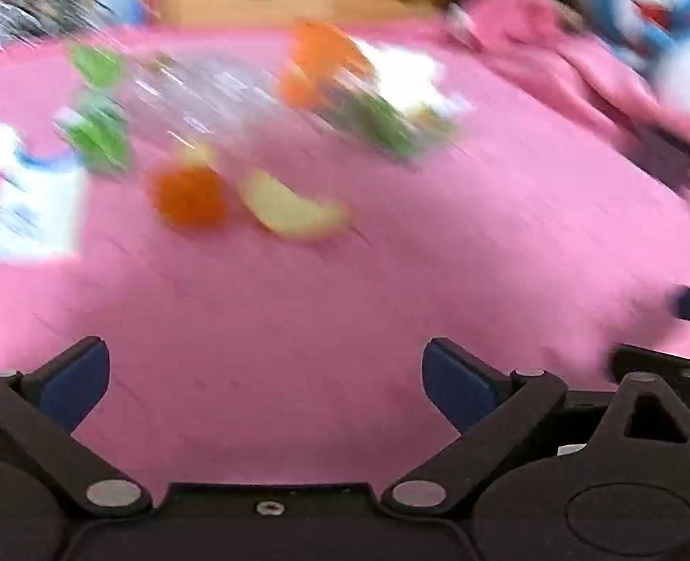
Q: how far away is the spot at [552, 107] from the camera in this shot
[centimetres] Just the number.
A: 56.1
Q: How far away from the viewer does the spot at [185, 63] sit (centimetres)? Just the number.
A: 36.5
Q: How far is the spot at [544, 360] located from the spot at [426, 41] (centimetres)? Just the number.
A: 59.7
